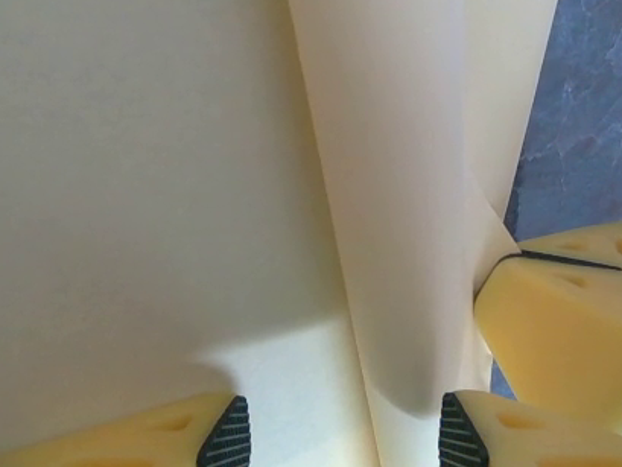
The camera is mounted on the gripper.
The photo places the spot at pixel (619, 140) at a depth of 15 cm.
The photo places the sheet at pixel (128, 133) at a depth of 7 cm.
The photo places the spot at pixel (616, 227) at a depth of 13 cm.
